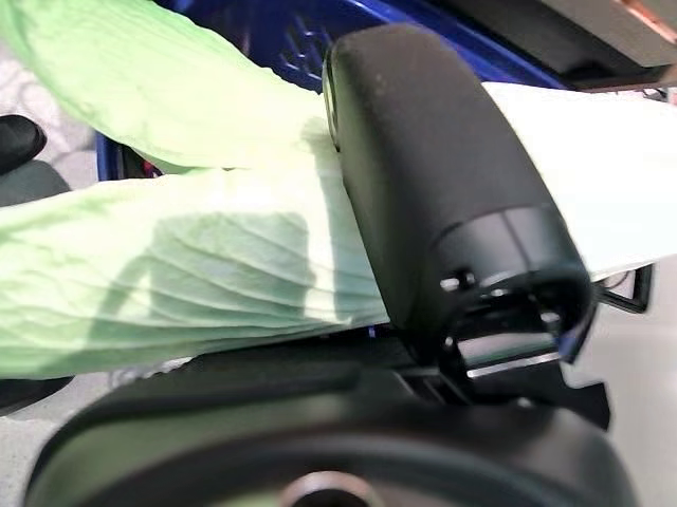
(1) Is the distance from the camera to the spot at (516, 70) greater than the distance to the spot at (59, 179)? (Y/N)
Solution: N
(2) Say how far the spot at (516, 70) is from the spot at (494, 66). Measure in inches. Number only.
Solution: 1.0
(3) What's the distance from my viewpoint to the spot at (494, 66)? Measure in inches. Number only.
Solution: 12.7
